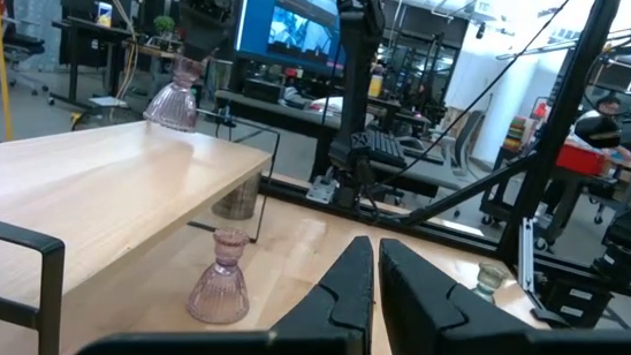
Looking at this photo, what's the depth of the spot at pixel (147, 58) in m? About 4.26 meters from the camera.
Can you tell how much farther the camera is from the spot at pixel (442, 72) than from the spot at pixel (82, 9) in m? Just about 0.62 meters.
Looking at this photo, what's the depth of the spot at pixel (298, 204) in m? Looks like 0.80 meters.
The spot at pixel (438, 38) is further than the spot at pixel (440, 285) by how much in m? It's 4.33 meters deeper.
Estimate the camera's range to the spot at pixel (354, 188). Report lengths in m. Roughly 0.81 meters from the viewpoint.
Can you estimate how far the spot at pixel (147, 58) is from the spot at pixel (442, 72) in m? Estimated: 3.44 meters.
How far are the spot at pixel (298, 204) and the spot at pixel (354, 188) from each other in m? Around 0.12 meters, point to point.
